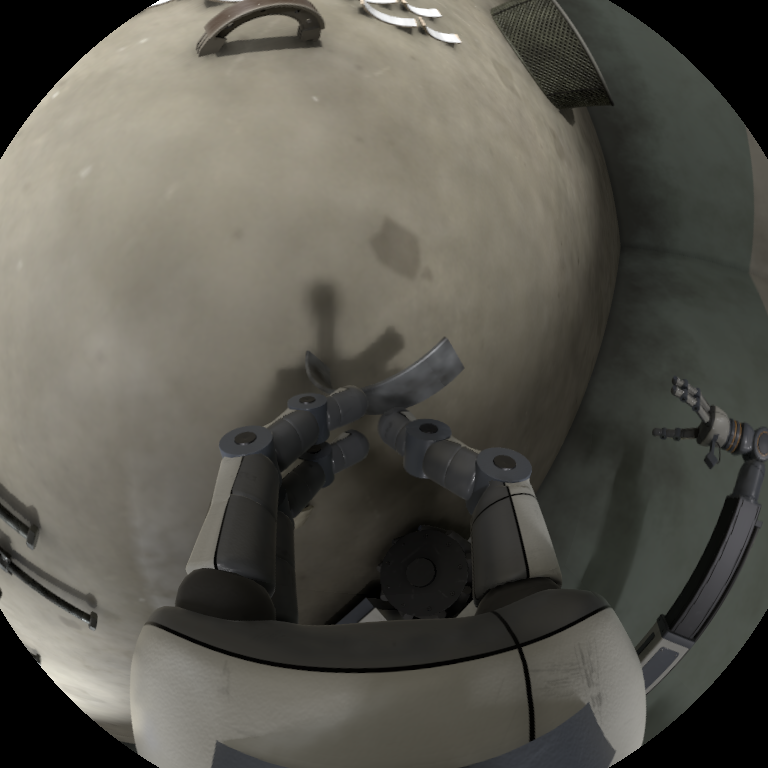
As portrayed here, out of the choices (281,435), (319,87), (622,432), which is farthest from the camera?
(622,432)

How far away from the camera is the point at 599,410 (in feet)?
2.50

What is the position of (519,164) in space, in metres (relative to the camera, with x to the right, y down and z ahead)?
(0.213, -0.345, 0.283)

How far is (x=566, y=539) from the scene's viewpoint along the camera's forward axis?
0.57m

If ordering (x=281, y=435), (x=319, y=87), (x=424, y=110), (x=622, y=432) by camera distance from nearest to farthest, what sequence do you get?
(x=281, y=435) < (x=319, y=87) < (x=424, y=110) < (x=622, y=432)

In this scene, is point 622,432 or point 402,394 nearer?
point 402,394

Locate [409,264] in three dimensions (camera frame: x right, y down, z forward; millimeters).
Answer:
(22, -104, 216)

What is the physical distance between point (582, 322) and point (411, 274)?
0.68 meters

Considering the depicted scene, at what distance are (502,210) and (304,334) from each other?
0.994ft

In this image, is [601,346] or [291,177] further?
[601,346]

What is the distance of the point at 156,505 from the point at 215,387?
4.24 inches

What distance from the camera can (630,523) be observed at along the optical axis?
471mm

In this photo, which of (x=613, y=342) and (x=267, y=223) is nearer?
(x=267, y=223)

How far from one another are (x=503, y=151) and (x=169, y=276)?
1.402 ft

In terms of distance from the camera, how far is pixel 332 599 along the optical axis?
27.5cm

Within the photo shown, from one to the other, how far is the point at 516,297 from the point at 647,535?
2.640ft

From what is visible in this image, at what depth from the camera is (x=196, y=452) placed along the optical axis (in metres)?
0.15

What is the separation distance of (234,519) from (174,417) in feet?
0.46

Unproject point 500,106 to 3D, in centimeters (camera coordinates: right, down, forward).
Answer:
(18.5, -44.1, 23.0)

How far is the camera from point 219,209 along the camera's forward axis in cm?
12.0

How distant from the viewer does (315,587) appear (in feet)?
0.82

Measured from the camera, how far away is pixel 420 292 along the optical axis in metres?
0.23

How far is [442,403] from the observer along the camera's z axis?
289 mm
